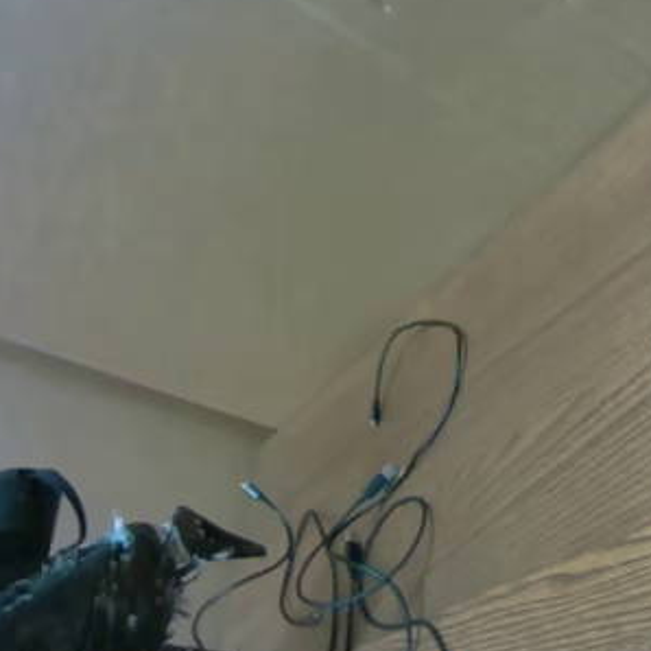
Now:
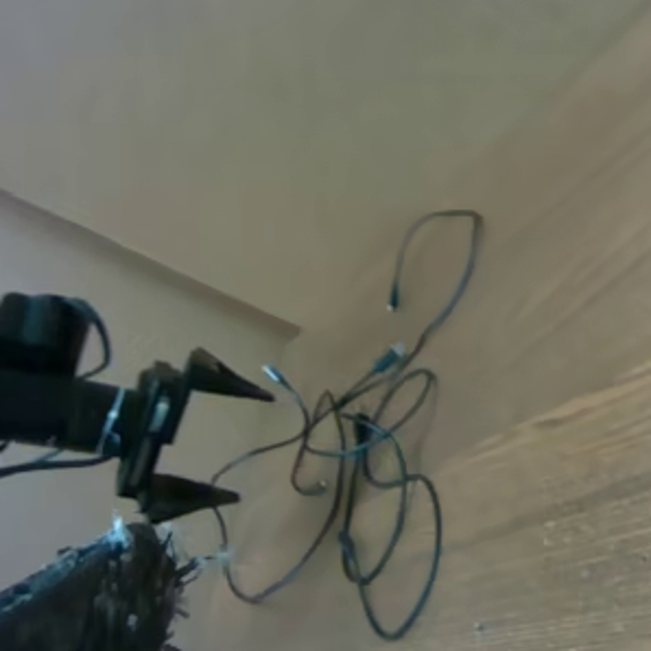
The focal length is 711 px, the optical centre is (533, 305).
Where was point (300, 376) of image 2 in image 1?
[280, 491]
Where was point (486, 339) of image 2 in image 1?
[482, 472]
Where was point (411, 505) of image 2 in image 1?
out of view
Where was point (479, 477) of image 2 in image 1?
[490, 630]
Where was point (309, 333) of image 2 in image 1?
[284, 435]
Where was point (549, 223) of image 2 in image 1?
[538, 349]
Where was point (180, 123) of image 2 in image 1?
[140, 248]
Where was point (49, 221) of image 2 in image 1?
[1, 346]
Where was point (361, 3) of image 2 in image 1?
[327, 130]
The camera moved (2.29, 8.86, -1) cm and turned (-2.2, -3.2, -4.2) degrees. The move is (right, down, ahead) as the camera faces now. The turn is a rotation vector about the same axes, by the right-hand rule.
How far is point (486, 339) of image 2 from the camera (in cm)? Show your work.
In image 1: (482, 472)
Lens distortion: small
Without the rotation = (482, 472) rotated by (2.2, 3.2, 4.2) degrees = (511, 440)
Shift in y = 440 - 339 = 101 px
Pixels from centre = 440 - 305 = 135 px
Depth = (focal length · move down - pixels from centre · move ahead) / shift = (711 · 8.86 - 135 · (-1)) / 101 = (6299.46 - (-135)) / 101 = 6434.46 / 101 = 63.7 cm
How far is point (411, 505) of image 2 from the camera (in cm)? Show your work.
In image 1: out of view, so can't triangulate
Estimated depth ≈ 61.9 cm
